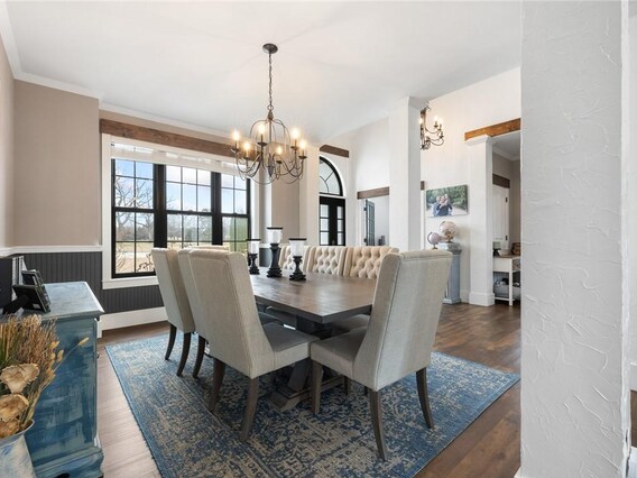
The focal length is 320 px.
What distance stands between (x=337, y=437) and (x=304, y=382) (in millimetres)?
438

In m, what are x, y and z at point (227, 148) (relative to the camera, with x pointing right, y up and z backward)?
(-1.35, 1.33, -4.72)

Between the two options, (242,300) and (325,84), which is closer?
(242,300)

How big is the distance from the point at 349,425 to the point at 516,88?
5.28 m

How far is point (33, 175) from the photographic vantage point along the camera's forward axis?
3.11m

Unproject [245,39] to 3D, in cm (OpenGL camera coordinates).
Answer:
(-59, 158, -254)

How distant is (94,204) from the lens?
11.4 ft

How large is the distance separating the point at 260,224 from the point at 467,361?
3.49 metres

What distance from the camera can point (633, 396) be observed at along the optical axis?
2.21m

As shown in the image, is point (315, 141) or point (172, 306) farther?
point (315, 141)

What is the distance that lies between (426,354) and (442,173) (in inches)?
177

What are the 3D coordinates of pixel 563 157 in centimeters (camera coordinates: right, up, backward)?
(67, 22, -90)

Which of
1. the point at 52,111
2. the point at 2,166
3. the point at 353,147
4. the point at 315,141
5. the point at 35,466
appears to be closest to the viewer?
the point at 35,466

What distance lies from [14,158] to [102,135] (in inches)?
35.6

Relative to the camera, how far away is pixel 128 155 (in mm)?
3873

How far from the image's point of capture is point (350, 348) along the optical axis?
176 cm

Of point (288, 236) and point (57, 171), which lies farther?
point (288, 236)

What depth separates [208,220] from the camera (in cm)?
467

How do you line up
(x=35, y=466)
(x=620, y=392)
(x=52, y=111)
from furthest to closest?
(x=52, y=111)
(x=35, y=466)
(x=620, y=392)

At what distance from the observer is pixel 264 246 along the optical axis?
5184 mm

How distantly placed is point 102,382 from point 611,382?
292 cm

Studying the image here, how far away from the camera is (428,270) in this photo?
1.60 meters

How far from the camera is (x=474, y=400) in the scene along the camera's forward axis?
2.13m
